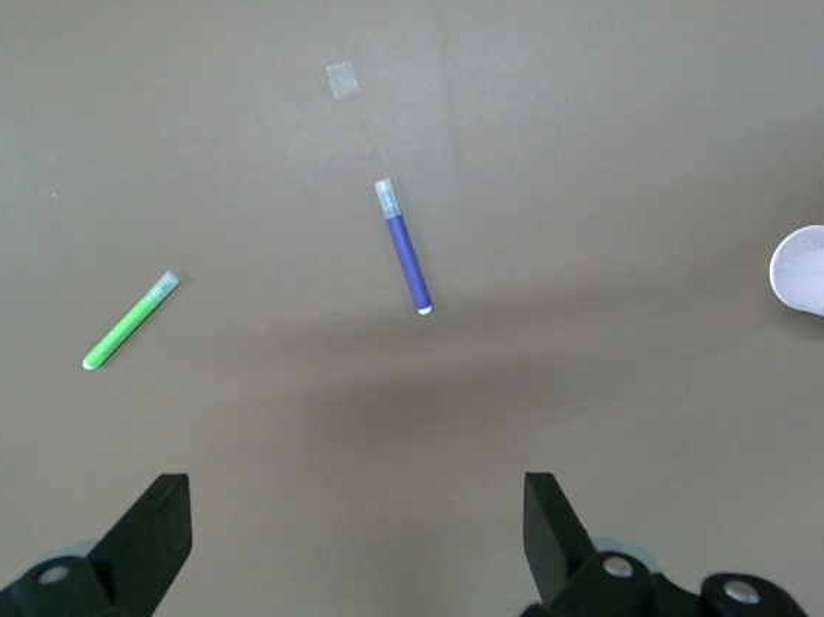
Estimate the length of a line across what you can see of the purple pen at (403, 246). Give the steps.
Actual size ≈ 13.1 cm
Edges: (381, 180), (426, 313)
Apparent size = √((426 - 381)² + (313 - 180)²) = 140 px
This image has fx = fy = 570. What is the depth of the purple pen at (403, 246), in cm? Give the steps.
Depth = focal length · actual size / apparent size = 570 · 13.1 / 140 = 53.3 cm
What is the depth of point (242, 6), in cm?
51.7
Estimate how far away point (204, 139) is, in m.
0.535
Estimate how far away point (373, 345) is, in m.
0.556
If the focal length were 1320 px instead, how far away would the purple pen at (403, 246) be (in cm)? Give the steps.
Depth = focal length · actual size / apparent size = 1320 · 13.1 / 140 = 123.5 cm
